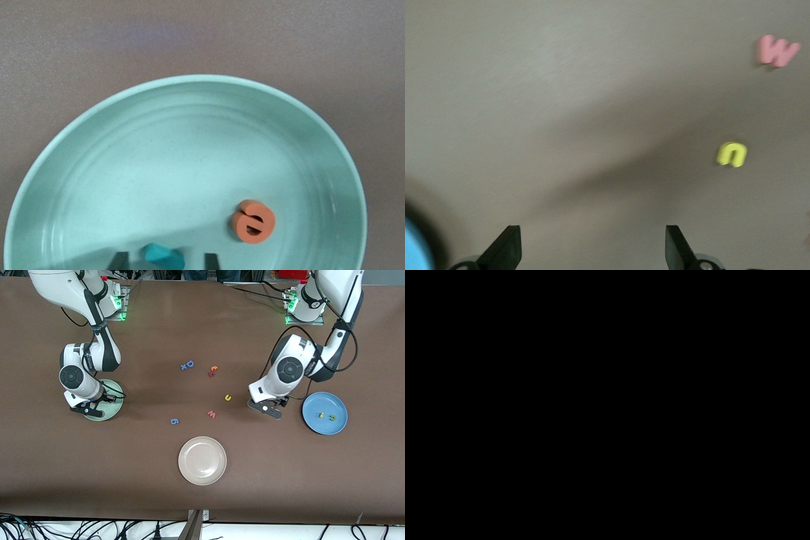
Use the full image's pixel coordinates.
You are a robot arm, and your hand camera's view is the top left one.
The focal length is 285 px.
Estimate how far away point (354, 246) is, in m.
0.17
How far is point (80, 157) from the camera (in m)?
0.15
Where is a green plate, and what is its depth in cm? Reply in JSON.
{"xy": [170, 158], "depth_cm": 16.1}
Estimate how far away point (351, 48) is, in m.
0.17
